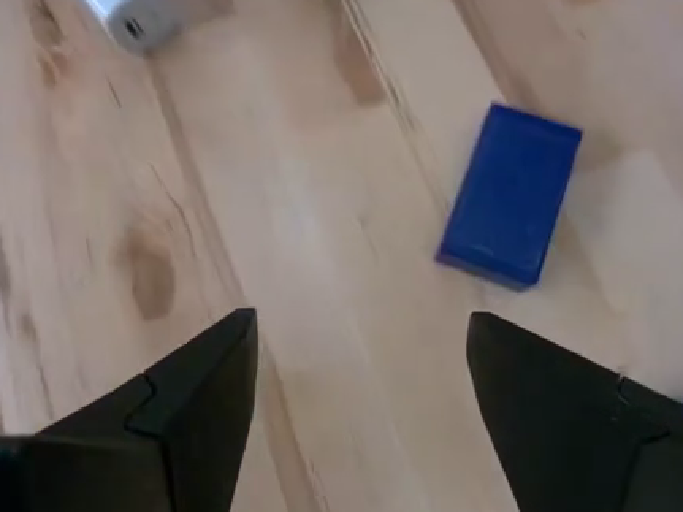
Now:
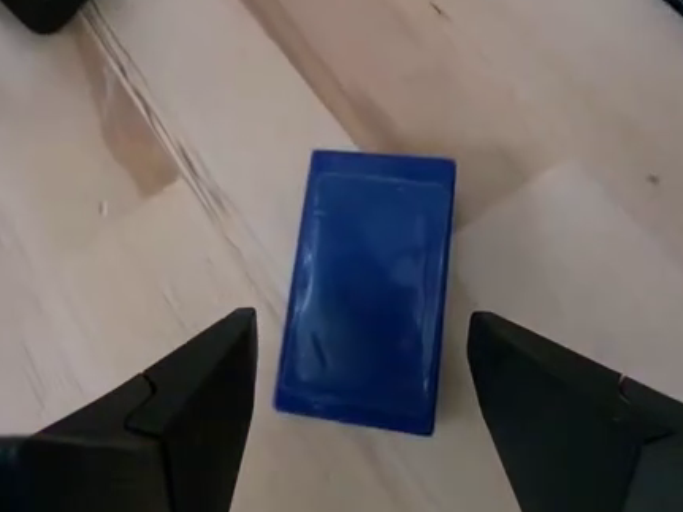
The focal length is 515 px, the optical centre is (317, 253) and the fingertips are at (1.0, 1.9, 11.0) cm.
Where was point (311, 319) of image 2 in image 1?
[468, 213]
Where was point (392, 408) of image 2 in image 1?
[518, 265]
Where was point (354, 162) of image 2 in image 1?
[517, 112]
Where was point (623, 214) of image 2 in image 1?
[678, 194]
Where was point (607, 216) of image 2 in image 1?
[667, 193]
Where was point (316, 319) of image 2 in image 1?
[471, 214]
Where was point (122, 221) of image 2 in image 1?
[340, 119]
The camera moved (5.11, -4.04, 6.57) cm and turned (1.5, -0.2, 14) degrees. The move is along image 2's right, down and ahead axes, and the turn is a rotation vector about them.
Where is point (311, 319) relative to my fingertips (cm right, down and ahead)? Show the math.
In image 1: (468, 213)
Lens distortion: small
Without the rotation = (468, 213) rotated by (-1.5, 0.2, -14) degrees = (457, 191)
Shift in x = 457 - 311 = 146 px
Pixels from centre = 457 - 317 = 140 px
Depth = (focal length · move right - pixels from centre · move ahead) / shift = (515 · 5.11 - 140 · 6.57) / 146 = (2631.65 - 919.8) / 146 = 1711.85 / 146 = 11.7 cm
Right of the camera = (x - centre x) · depth / focal length = (311 - 317) · 11.7 / 515 = -0.1 cm
Down from the camera = (y - centre y) · depth / focal length = (319 - 253) · 11.7 / 515 = 1.5 cm
Offset = (right, down, depth) - fingertips = (-0.1, 1.5, 11.7) - (1.0, 1.9, 11.0) = (-1.1, -0.4, 0.7) cm
If I closed now, would that point be between the fingertips? maybe
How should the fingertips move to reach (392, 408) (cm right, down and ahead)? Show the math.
In image 1: (518, 265)
Lens distortion: small
Without the rotation = (518, 265) rotated by (-1.5, 0.2, -14) degrees = (519, 229)
Shift in y = 229 - 408 = -179 px
Pixels from centre = 229 - 253 = -24 px
Depth = (focal length · move down - pixels from centre · move ahead) / shift = (515 · (-4.04) - (-24) · 6.57) / (-179) = (-2080.6 - (-157.68)) / (-179) = -1922.92 / (-179) = 10.7 cm
Right of the camera = (x - centre x) · depth / focal length = (392 - 317) · 10.7 / 515 = 1.6 cm
Down from the camera = (y - centre y) · depth / focal length = (408 - 253) · 10.7 / 515 = 3.2 cm
Offset = (right, down, depth) - fingertips = (1.6, 3.2, 10.7) - (1.0, 1.9, 11.0) = (0.6, 1.3, -0.3) cm
If I closed now, would that point be between the fingertips? maybe
